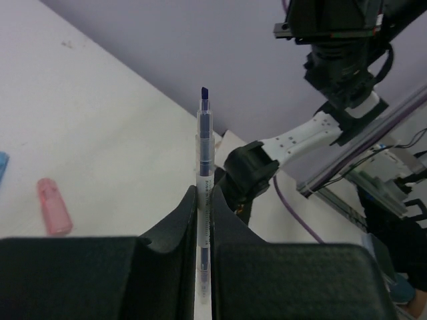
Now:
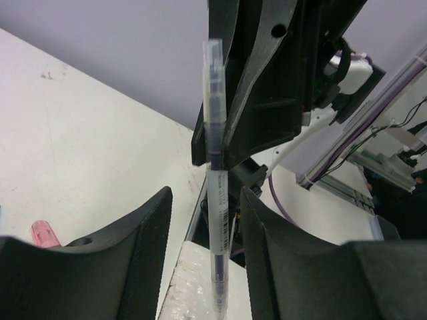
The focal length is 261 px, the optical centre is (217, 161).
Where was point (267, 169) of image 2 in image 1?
[279, 164]
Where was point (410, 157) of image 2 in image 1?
[405, 184]
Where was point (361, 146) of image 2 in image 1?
[359, 166]
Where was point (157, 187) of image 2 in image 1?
[163, 168]
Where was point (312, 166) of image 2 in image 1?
[314, 175]
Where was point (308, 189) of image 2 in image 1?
[307, 197]
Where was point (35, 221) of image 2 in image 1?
[42, 177]
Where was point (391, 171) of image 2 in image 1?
[386, 195]
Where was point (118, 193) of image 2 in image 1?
[125, 167]
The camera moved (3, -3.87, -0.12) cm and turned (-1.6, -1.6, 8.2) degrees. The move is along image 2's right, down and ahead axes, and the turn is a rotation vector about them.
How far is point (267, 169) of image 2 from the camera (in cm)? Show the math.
In image 1: (279, 164)
Lens distortion: small
With the camera's turn undone = (279, 164) rotated by (1.6, 1.6, -8.2) degrees = (286, 147)
Parallax in y = 147 - 169 = -22 px
Pixels from centre = 147 - 161 = -14 px
Depth = (focal length * move down - pixels from centre * move ahead) / parallax = (261 * (-3.87) - (-14) * (-0.12)) / (-22) = (-1010.07 - 1.68) / (-22) = -1011.75 / (-22) = 46.0 cm
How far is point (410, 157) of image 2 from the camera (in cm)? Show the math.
In image 1: (405, 184)
Lens distortion: small
With the camera's turn undone = (405, 184) rotated by (1.6, 1.6, -8.2) degrees = (417, 149)
Parallax in y = 149 - 157 = -8 px, too small to triangulate
Estimated depth ~ 119.0 cm
